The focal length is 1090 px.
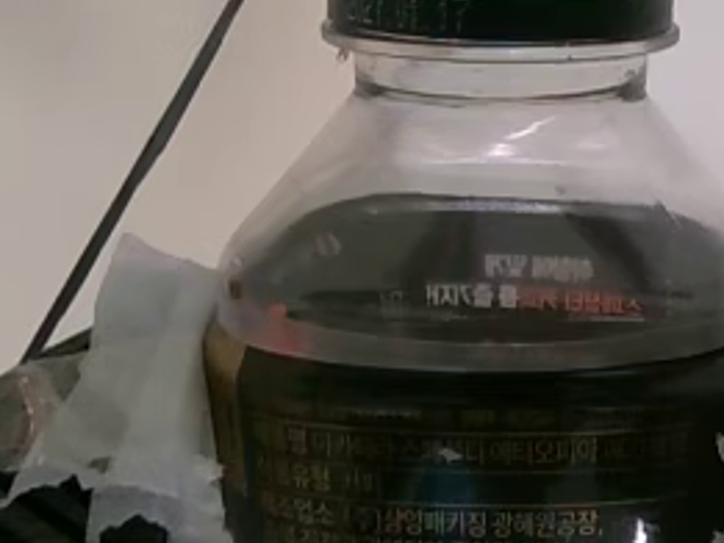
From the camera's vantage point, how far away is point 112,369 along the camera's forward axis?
10.8 centimetres

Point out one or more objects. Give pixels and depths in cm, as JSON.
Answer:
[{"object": "capped coffee bottle", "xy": [470, 524], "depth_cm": 9.4}]

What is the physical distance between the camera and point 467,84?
10.3 cm

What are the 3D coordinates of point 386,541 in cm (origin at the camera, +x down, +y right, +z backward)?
(2.4, 0.2, -9.6)

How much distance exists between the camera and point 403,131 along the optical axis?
0.346 feet

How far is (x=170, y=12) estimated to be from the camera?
1.818 ft

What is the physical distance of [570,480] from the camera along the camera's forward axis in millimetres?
92

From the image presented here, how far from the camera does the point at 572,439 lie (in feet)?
0.300

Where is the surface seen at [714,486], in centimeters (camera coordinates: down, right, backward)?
(2.0, 3.2, -9.5)

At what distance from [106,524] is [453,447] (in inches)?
1.16

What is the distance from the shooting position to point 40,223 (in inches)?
21.37

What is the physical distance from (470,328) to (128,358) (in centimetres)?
3.5

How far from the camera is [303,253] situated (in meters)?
0.103

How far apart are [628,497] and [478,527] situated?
0.013m
